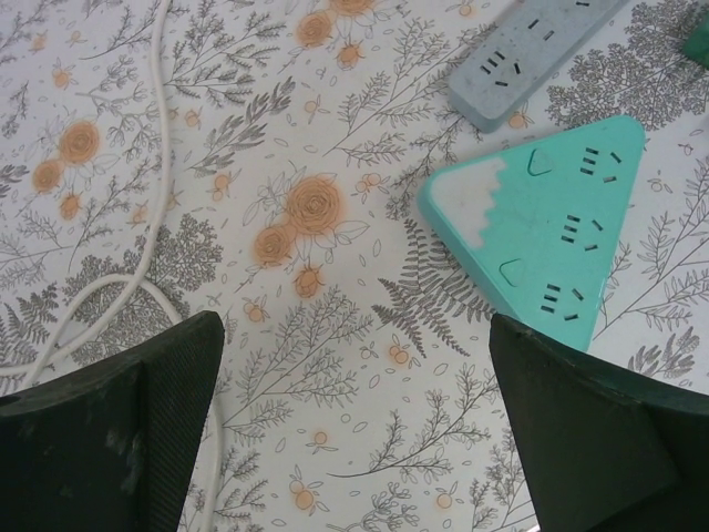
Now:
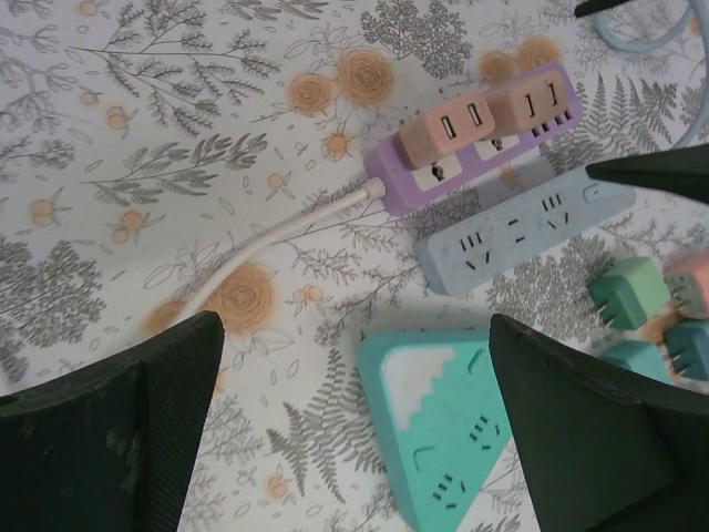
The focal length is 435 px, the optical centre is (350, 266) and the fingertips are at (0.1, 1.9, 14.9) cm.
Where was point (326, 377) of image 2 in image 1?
[409, 245]
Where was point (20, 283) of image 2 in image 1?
[169, 252]
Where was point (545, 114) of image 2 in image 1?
out of view
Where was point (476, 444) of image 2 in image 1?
[576, 247]
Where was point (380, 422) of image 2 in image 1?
[458, 254]
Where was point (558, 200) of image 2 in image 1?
out of view
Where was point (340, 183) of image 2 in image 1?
[362, 82]
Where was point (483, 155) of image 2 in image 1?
out of view
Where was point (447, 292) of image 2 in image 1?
[487, 118]
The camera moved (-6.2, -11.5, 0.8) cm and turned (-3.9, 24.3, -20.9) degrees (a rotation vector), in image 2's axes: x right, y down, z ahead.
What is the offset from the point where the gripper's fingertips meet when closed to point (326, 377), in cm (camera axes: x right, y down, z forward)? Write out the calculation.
In image 1: (409, 245)
Lens distortion: small
Without the rotation = (409, 245) rotated by (3.9, -24.3, 20.9) degrees = (234, 203)
Disparity in y = 203 − 377 = -174 px
Pixels from centre = 203 − 266 = -63 px
Depth = (focal length × move down − pixels from centre × move ahead) ÷ disparity = (435 × (-11.5) − (-63) × 0.8) ÷ (-174) = (-5002.5 − (-50.4)) ÷ (-174) = -4952.1 ÷ (-174) = 28.5 cm
Right of the camera = (x − centre x) × depth ÷ focal length = (326 − 350) × 28.5 ÷ 435 = -1.6 cm
Down from the camera = (y − centre y) × depth ÷ focal length = (377 − 266) × 28.5 ÷ 435 = 7.3 cm
Offset = (right, down, depth) − fingertips = (-1.6, 7.3, 28.5) − (0.1, 1.9, 14.9) = (-1.7, 5.4, 13.6) cm
Is that point where the fingertips would close? no
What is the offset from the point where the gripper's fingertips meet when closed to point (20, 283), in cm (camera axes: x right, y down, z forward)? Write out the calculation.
In image 1: (169, 252)
Lens distortion: small
Without the rotation = (169, 252) rotated by (3.9, -24.3, 20.9) degrees = (-81, 85)
Disparity in y = 85 − 283 = -198 px
Pixels from centre = 85 − 266 = -181 px
Depth = (focal length × move down − pixels from centre × move ahead) ÷ disparity = (435 × (-11.5) − (-181) × 0.8) ÷ (-198) = (-5002.5 − (-144.8)) ÷ (-198) = -4857.7 ÷ (-198) = 24.5 cm
Right of the camera ≈ -18.8 cm
Down from the camera ≈ 0.9 cm
Offset = (right, down, depth) − fingertips = (-18.8, 0.9, 24.5) − (0.1, 1.9, 14.9) = (-18.9, -1.0, 9.6) cm
Is that point where the fingertips would close? no
